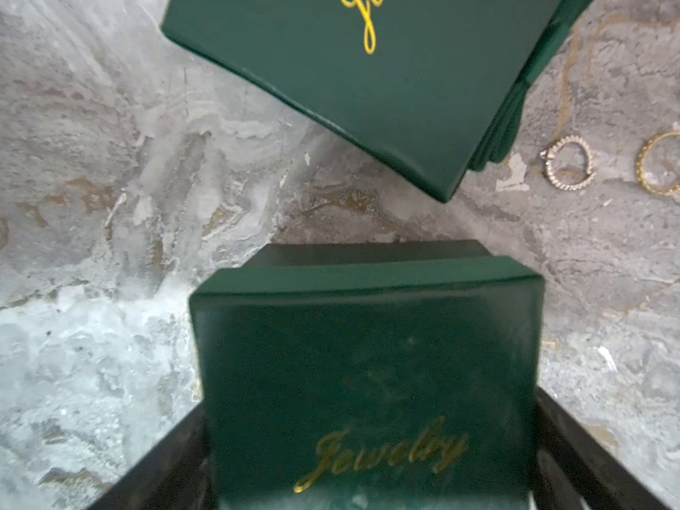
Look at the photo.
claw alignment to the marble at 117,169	3.9 inches to the left; 1.9 inches up
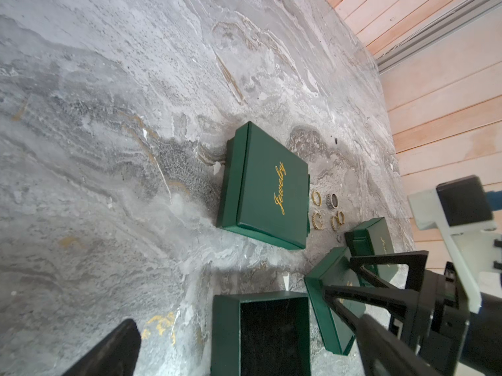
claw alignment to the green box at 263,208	0.5 inches to the right; 0.2 inches up
